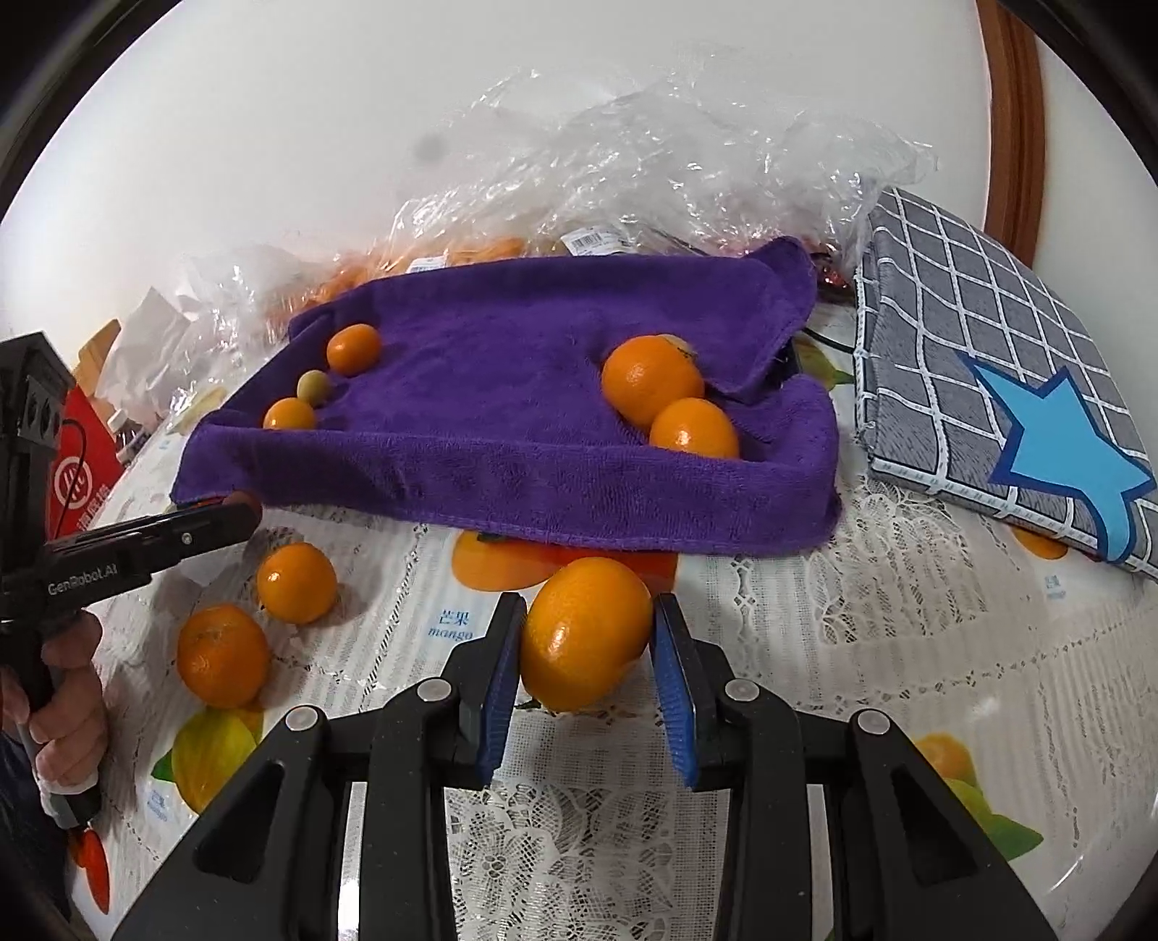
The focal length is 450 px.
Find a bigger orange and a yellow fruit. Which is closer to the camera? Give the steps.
Bigger orange: at (649, 373), depth ~ 16.7 cm
Yellow fruit: at (588, 622), depth ~ 10.0 cm
Depths: 10.0 < 16.7
Closer: yellow fruit
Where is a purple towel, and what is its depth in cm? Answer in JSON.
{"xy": [480, 420], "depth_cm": 21.7}
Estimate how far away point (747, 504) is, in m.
0.131
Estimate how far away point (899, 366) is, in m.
0.188
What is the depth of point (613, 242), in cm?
31.6
